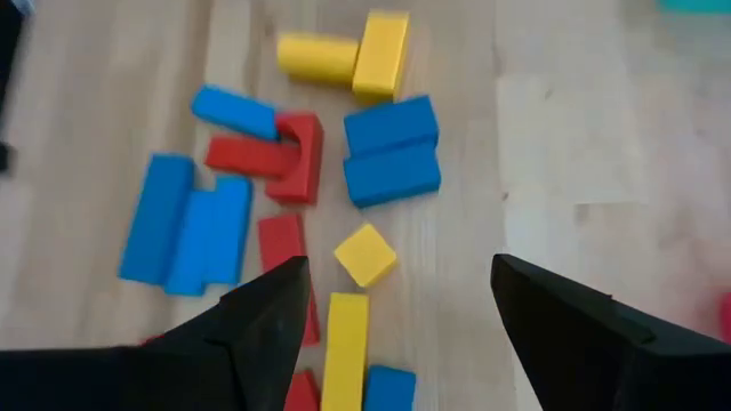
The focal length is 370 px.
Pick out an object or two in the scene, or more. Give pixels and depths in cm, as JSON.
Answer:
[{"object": "small yellow cube", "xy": [366, 254], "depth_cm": 23.0}, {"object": "yellow bar", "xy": [345, 333], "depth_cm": 23.6}]

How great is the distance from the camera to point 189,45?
31.6 centimetres

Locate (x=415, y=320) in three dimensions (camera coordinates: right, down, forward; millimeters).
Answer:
(32, 74, 244)

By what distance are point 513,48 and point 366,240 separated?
18.7 cm

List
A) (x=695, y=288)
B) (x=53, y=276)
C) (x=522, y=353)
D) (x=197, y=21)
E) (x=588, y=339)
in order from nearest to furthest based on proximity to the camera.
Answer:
(x=588, y=339)
(x=522, y=353)
(x=695, y=288)
(x=53, y=276)
(x=197, y=21)

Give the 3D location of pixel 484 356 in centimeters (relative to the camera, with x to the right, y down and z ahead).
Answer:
(7.5, 9.5, 23.4)

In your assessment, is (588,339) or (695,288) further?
(695,288)

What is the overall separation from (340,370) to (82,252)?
0.222 meters

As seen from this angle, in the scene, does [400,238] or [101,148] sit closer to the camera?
[400,238]

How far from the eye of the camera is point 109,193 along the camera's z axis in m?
0.293

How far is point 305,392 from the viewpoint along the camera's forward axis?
230 mm

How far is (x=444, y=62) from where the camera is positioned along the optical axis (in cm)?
28.3

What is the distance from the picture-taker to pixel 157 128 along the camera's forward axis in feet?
0.986

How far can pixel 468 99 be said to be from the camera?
274 mm

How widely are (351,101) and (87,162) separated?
0.734 ft

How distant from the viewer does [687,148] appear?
9.75 inches

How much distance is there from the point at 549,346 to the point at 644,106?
0.259 metres

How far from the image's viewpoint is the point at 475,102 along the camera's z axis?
0.273 metres
